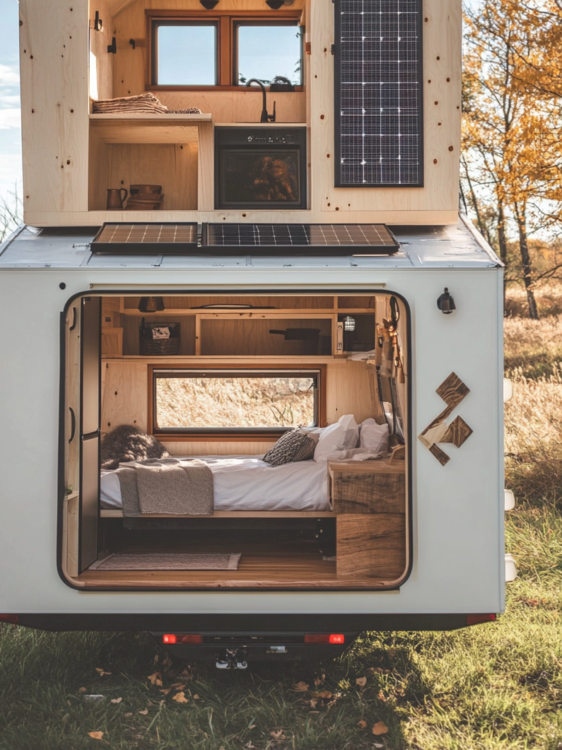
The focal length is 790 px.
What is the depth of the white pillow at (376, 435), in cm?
631.6
